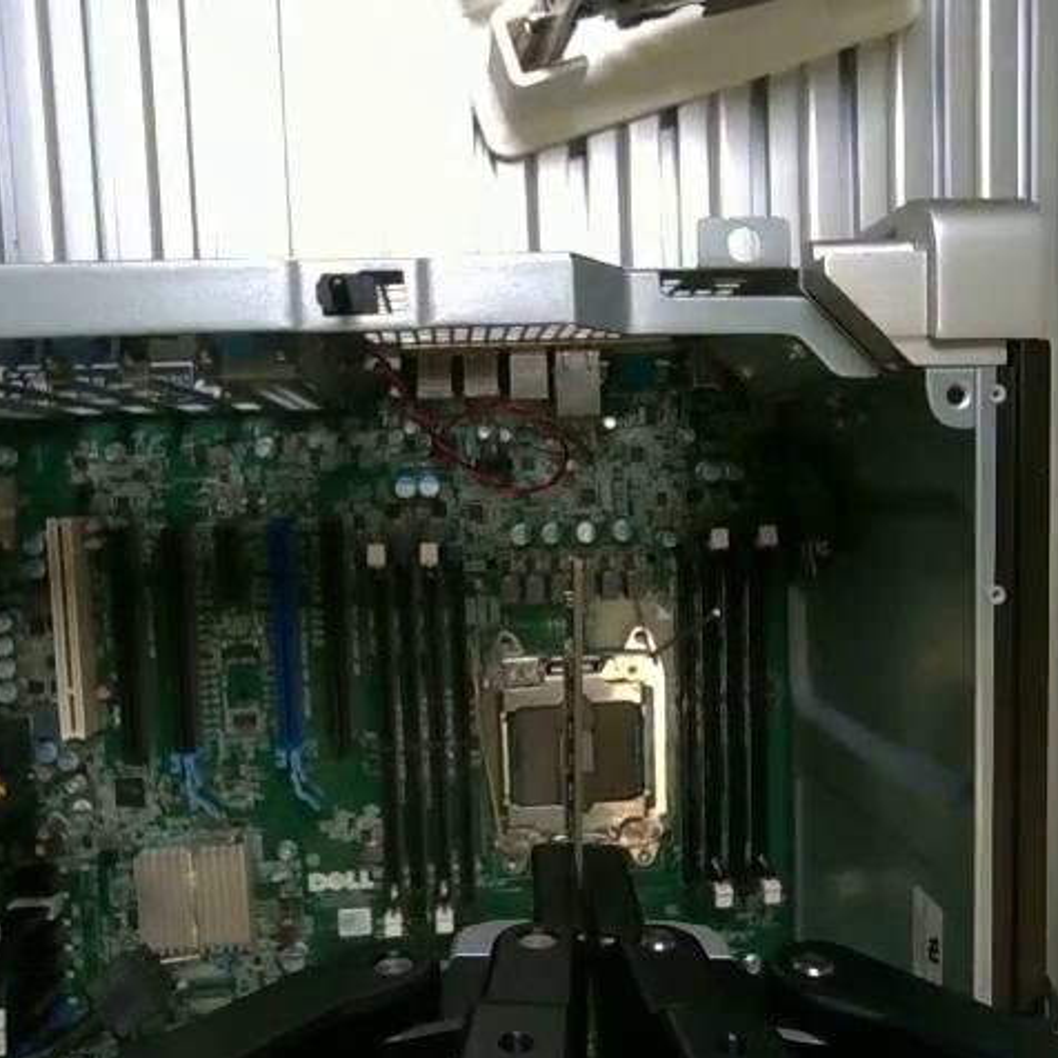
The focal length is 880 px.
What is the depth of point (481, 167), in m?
0.371
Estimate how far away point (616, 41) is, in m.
0.344
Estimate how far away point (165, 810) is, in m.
0.356
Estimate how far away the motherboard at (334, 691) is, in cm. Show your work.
Physical size: about 31.3 cm
Edge pixels: (25, 723), (783, 645)
Apparent size = sqrt((783 - 25)^2 + (723 - 645)^2) = 762 px
Depth = focal length * physical size / apparent size = 880 * 31.3 / 762 = 36.1 cm
